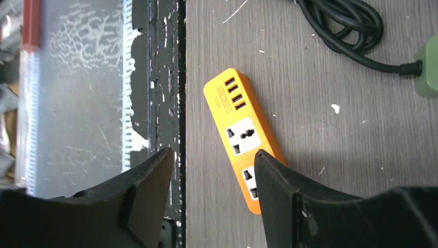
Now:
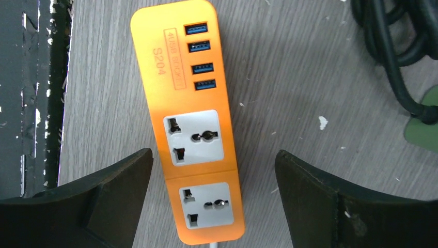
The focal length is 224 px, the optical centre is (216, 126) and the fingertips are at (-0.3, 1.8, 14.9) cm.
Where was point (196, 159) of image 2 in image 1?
[246, 149]
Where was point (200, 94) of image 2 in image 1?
[239, 111]
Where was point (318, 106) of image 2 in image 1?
[327, 98]
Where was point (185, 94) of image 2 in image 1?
[232, 113]
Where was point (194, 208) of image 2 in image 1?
[253, 184]
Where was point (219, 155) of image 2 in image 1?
[258, 143]
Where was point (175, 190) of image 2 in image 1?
[239, 172]
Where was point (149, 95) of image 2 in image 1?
[216, 120]
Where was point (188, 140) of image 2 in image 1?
[239, 138]
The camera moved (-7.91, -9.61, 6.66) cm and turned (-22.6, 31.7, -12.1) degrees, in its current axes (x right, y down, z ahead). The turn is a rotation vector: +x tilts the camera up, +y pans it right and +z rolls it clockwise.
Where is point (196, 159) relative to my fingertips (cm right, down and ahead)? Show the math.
Match in image 1: (246, 149)
Lens distortion: small
With the camera's turn undone = (246, 149) rotated by (22.6, -31.7, 12.1) degrees = (118, 47)
Parallax in y = 47 − 159 = -112 px
Pixels from centre = 47 − 126 = -79 px
Depth = (focal length × move down − pixels from centre × move ahead) ÷ parallax = (224 × (-9.61) − (-79) × 6.66) ÷ (-112) = (-2152.64 − (-526.14)) ÷ (-112) = -1626.5 ÷ (-112) = 14.5 cm
Right of the camera = (x − centre x) × depth ÷ focal length = (196 − 216) × 14.5 ÷ 224 = -1.3 cm
Down from the camera = (y − centre y) × depth ÷ focal length = (159 − 126) × 14.5 ÷ 224 = 2.1 cm
From the fingertips = (right, down, depth) − fingertips = (-1.3, 2.1, 14.5) − (-0.3, 1.8, 14.9) = (-1.0, 0.3, -0.4) cm
If I closed now, would that point be between the fingertips? yes
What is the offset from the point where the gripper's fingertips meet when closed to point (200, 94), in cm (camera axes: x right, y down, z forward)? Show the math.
Match in image 1: (239, 111)
Lens distortion: small
With the camera's turn undone = (239, 111) rotated by (22.6, -31.7, 12.1) degrees = (116, -3)
Parallax in y = -3 − 94 = -97 px
Pixels from centre = -3 − 126 = -129 px
Depth = (focal length × move down − pixels from centre × move ahead) ÷ parallax = (224 × (-9.61) − (-129) × 6.66) ÷ (-97) = (-2152.64 − (-859.14)) ÷ (-97) = -1293.5 ÷ (-97) = 13.3 cm
Right of the camera = (x − centre x) × depth ÷ focal length = (200 − 216) × 13.3 ÷ 224 = -1.0 cm
Down from the camera = (y − centre y) × depth ÷ focal length = (94 − 126) × 13.3 ÷ 224 = -1.9 cm
From the fingertips = (right, down, depth) − fingertips = (-1.0, -1.9, 13.3) − (-0.3, 1.8, 14.9) = (-0.7, -3.7, -1.6) cm
If I closed now, would that point be between the fingertips? no
